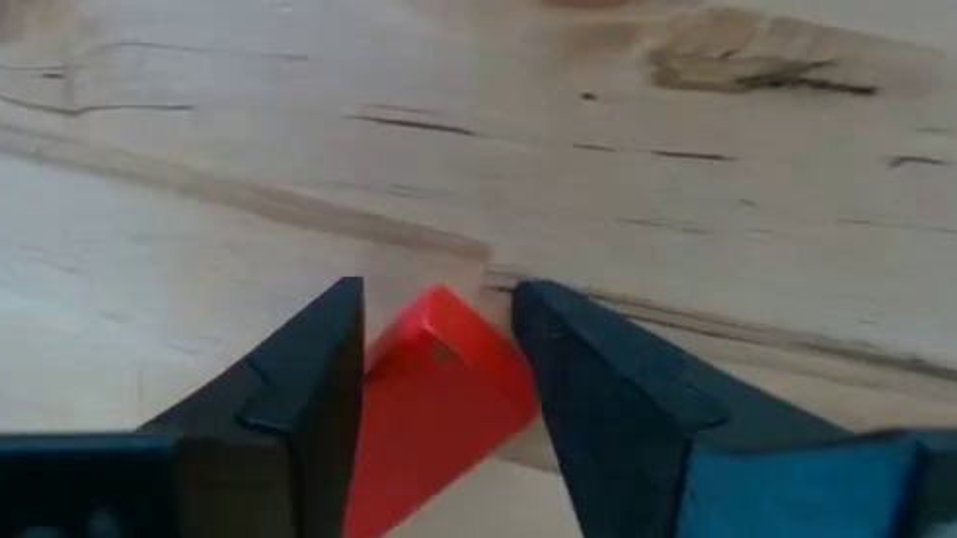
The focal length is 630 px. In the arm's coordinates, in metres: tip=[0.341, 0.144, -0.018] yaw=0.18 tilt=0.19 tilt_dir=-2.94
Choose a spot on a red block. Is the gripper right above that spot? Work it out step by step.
Red block: pixel (435, 392)
Spot straight below the gripper: (459, 300)
Offset right in the image ~ -0.002 m
Offset up in the image ~ -0.007 m
Image right, in the arm's axes = (cos(yaw), sin(yaw)) = (cos(0.18), sin(0.18)) = (0.984, 0.179)
Image up, in the arm's axes = (-sin(yaw), cos(yaw)) = (-0.179, 0.984)
Move = offset right * image right + offset up * image up = -0.002 * (0.984, 0.179) + (-0.007) * (-0.179, 0.984) = (-0.001, -0.007) m
New position = tip + move = (0.341, 0.144) + (-0.001, -0.007) = (0.340, 0.137) m
Length of the move = sqrt((-0.001)**2 + (-0.007)**2) = 0.007 m
Lined up (within 0.02 m)? 0.007 < 0.02, so yes
